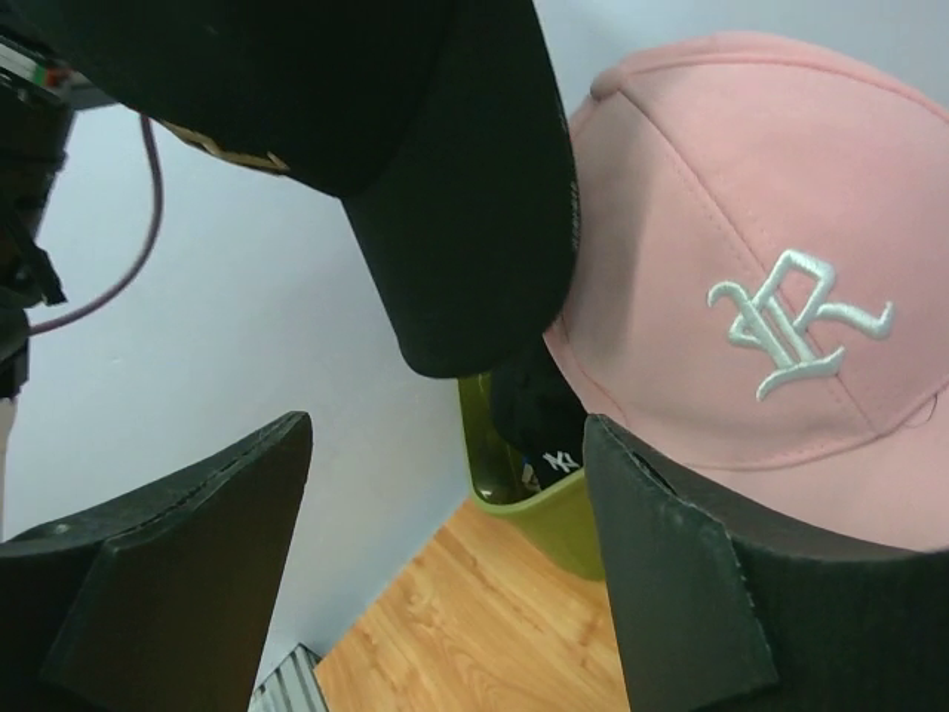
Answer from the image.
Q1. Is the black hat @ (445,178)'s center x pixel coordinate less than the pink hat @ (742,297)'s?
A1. yes

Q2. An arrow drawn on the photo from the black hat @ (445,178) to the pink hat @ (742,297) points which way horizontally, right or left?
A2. right

